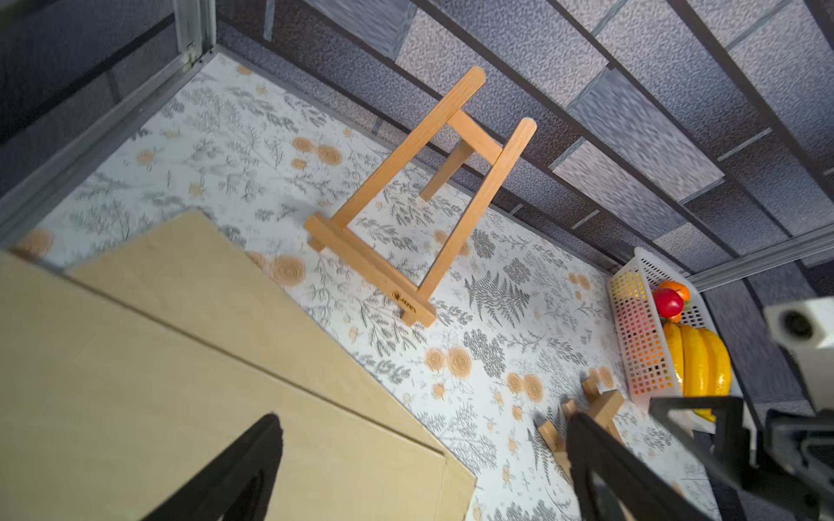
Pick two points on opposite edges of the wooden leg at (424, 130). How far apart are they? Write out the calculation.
True span ~ 22.4 cm
Endpoints: (335, 224), (482, 70)
Span in the image = sqrt((482 - 335)**2 + (224 - 70)**2) = 213 px
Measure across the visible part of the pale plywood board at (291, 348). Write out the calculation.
True span ~ 40.1 cm
Endpoints: (130, 241), (450, 453)
Span in the image = sqrt((450 - 130)**2 + (453 - 241)**2) = 384 px
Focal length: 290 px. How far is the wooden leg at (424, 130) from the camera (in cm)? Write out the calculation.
Depth = focal length * true span / span in the image = 290 * 22.4 / 213 = 30.5 cm
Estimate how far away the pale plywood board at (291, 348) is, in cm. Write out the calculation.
Depth = focal length * true span / span in the image = 290 * 40.1 / 384 = 30.3 cm
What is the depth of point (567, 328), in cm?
58.2
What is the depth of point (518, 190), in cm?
64.3
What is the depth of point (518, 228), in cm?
64.7
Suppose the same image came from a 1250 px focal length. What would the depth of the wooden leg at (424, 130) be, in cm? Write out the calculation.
Depth = focal length * true span / span in the image = 1250 * 22.4 / 213 = 131.5 cm
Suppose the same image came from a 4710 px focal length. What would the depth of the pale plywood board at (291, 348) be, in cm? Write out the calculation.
Depth = focal length * true span / span in the image = 4710 * 40.1 / 384 = 491.9 cm
